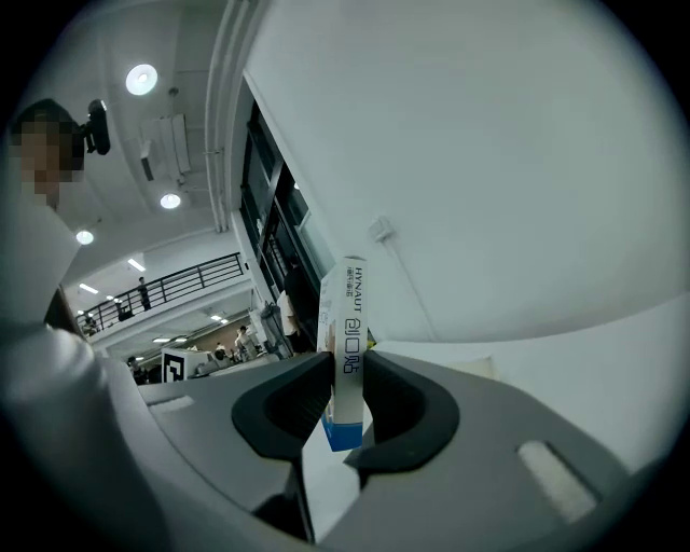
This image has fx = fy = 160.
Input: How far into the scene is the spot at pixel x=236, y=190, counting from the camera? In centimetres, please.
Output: It's about 370.3 centimetres away.
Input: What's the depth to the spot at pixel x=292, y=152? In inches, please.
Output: Roughly 38.2 inches.
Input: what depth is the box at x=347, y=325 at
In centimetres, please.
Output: Close to 10.2 centimetres.
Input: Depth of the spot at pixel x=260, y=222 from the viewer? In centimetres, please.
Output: Roughly 272.7 centimetres from the viewpoint.
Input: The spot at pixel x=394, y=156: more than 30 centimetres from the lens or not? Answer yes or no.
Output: Yes
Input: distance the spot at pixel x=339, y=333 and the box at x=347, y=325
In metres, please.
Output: roughly 0.008 metres
